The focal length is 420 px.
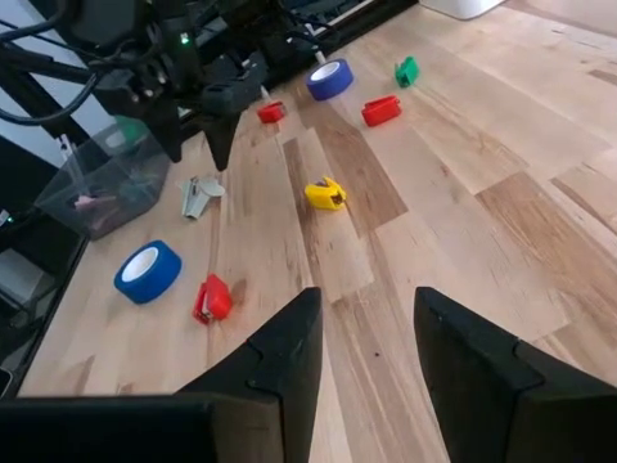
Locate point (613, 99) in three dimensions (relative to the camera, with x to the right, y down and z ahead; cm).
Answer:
(22.0, -9.5, 28.3)

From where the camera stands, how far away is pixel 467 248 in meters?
0.259

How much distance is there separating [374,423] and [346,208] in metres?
0.186

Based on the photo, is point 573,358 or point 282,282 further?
point 282,282

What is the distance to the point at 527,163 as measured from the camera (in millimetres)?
282

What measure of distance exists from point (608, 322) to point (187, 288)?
12.92 inches

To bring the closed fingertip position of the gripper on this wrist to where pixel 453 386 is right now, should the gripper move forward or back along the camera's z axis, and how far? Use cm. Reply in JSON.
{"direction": "back", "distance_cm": 3.0}

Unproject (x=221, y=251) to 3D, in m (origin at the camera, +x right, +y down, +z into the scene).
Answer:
(-0.083, 0.019, 0.408)

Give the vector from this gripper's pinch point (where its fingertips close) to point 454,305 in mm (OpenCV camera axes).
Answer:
(15, -2, -17)

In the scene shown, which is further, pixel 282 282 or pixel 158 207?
pixel 158 207

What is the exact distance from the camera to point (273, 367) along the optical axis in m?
0.066

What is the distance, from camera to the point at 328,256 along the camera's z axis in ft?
1.059

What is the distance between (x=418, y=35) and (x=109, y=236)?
1.642 feet

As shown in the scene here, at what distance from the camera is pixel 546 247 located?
0.230 m

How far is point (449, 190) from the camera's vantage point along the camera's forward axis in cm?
30.4

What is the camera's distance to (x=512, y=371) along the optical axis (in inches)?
2.44

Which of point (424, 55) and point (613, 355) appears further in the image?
point (424, 55)

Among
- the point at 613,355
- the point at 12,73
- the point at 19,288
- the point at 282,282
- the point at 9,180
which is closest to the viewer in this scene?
the point at 613,355

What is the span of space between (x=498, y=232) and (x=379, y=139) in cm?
18.4

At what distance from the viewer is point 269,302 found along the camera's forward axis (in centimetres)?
31.9

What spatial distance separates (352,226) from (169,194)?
34.1cm

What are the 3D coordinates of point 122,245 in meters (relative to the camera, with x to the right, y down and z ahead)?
(-0.236, 0.017, 0.542)

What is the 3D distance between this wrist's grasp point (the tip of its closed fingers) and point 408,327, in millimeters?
144

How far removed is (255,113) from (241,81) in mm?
243

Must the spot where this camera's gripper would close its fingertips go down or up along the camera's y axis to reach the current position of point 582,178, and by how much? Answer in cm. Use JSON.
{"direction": "up", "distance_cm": 5.2}

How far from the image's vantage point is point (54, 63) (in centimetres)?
63.3

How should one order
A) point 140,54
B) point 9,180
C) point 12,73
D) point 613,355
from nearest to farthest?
point 613,355, point 140,54, point 12,73, point 9,180
